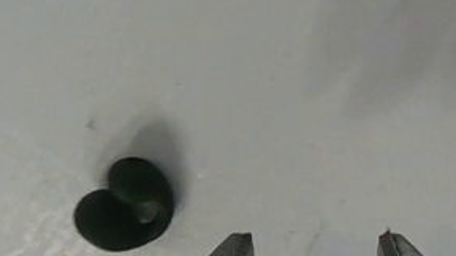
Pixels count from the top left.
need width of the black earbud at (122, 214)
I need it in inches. Around 0.7 inches.
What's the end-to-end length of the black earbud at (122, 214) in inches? Around 1.1 inches.
